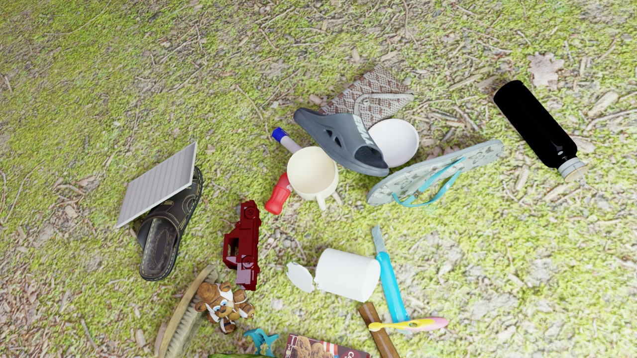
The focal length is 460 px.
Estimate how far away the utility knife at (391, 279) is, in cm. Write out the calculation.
Opposite edges: (371, 230), (401, 322)
Physical size across the line of sight ≈ 17.3 cm
Size in the image = sqrt((401 - 371)^2 + (322 - 230)^2) = 97 px
Depth = focal length * physical size / size in the image = 460 * 17.3 / 97 = 82.0 cm
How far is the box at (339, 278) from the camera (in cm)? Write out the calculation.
Opposite edges: (286, 264), (378, 281)
Physical size across the line of sight ≈ 16.7 cm
Size in the image = sqrt((378 - 286)^2 + (281 - 264)^2) = 94 px
Depth = focal length * physical size / size in the image = 460 * 16.7 / 94 = 81.7 cm
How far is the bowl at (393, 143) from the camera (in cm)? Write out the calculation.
Opposite edges: (383, 120), (407, 162)
Physical size across the line of sight ≈ 9.7 cm
Size in the image = sqrt((407 - 383)^2 + (162 - 120)^2) = 48 px
Depth = focal length * physical size / size in the image = 460 * 9.7 / 48 = 93.0 cm
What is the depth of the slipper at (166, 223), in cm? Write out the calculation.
Opposite edges: (195, 166), (150, 281)
Physical size across the line of sight ≈ 26.3 cm
Size in the image = sqrt((195 - 150)^2 + (281 - 166)^2) = 123 px
Depth = focal length * physical size / size in the image = 460 * 26.3 / 123 = 98.4 cm
